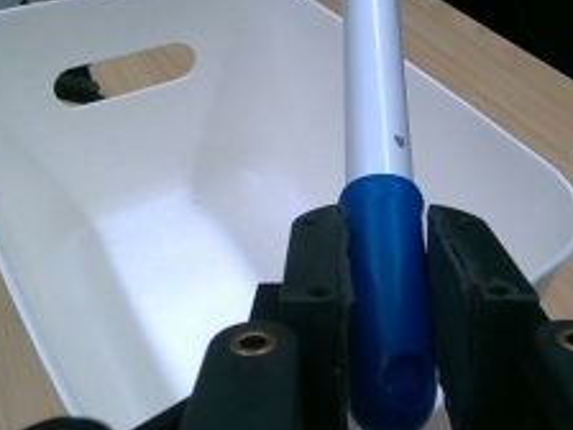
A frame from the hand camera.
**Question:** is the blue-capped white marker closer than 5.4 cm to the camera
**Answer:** No.

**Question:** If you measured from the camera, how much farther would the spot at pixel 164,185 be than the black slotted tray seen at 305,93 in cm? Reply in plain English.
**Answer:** This photo doesn't show any black slotted tray.

